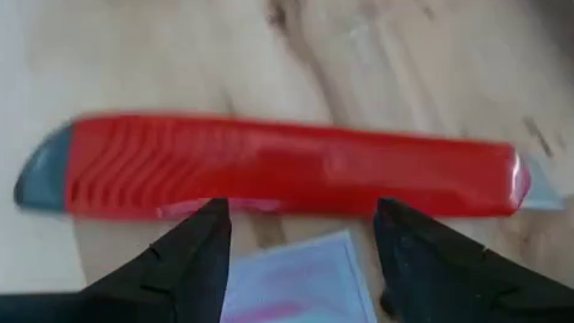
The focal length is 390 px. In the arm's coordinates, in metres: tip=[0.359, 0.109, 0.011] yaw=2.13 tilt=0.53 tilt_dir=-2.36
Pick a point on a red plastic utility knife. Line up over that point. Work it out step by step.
Red plastic utility knife: at (123, 166)
Spot straight below the gripper: (315, 221)
Offset right in the image ≈ -0.053 m
Offset up in the image ≈ 0.015 m
Image right, in the arm's axes = (cos(yaw), sin(yaw)) = (cos(2.13), sin(2.13)) = (-0.531, 0.848)
Image up, in the arm's axes = (-sin(yaw), cos(yaw)) = (-0.848, -0.531)
Move = offset right × image right + offset up × image up = -0.053 × (-0.531, 0.848) + 0.015 × (-0.848, -0.531) = (0.015, -0.053) m
Target = tip + move = (0.359, 0.109) + (0.015, -0.053) = (0.374, 0.056) m
Distance to move = √(0.015² + (-0.053)²) = 0.055 m
Lined up before moving (within 0.02 m)? 0.055 ≥ 0.02, so no
